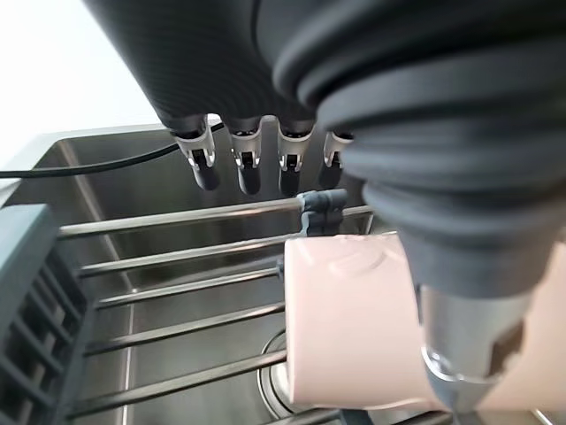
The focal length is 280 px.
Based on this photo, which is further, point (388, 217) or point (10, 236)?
point (10, 236)

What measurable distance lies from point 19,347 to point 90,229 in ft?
0.225

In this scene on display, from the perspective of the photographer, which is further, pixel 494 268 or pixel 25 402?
pixel 25 402

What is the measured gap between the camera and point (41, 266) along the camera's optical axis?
122 millimetres

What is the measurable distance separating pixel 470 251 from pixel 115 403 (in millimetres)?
134

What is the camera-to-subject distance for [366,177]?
70 mm

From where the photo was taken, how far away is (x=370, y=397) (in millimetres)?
95

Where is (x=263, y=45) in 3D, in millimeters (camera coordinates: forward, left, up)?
(66, 6, 43)

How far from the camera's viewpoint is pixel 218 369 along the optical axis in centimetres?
11.9

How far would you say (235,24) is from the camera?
64 mm

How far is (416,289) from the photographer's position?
3.08 inches

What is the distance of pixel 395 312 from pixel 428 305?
0.083 feet

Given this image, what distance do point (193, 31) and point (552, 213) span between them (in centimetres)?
8.8

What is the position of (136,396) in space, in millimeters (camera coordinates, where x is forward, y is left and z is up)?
(109, 60, -66)

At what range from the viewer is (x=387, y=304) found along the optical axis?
0.102m

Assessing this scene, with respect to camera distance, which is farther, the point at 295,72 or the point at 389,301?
the point at 389,301

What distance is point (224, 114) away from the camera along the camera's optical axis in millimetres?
96

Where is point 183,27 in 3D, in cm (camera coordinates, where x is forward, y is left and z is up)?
(6.5, 2.5, 4.7)

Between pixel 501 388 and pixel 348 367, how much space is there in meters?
0.050

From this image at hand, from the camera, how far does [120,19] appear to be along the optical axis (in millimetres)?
62

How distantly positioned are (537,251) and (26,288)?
162mm
